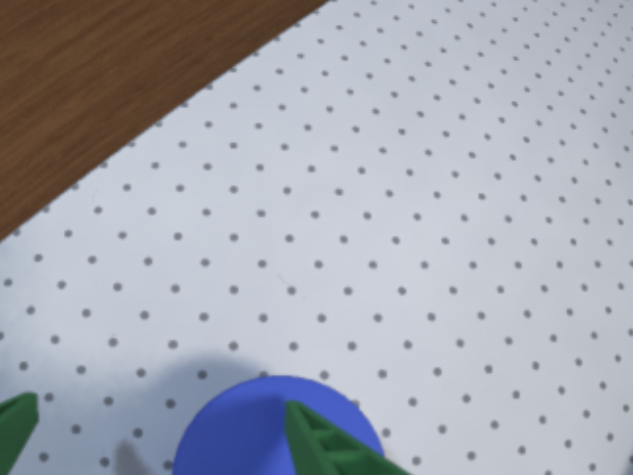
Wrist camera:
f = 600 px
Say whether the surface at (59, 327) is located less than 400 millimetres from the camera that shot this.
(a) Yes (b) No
a
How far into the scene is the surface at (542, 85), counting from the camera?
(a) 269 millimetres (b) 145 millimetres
a
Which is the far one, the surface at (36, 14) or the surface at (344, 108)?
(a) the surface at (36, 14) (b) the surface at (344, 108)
a
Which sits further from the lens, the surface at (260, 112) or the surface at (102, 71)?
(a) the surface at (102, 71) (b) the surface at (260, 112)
a
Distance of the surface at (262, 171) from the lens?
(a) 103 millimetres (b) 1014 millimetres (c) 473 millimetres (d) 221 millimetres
d
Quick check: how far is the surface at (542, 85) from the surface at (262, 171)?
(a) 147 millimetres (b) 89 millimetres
a
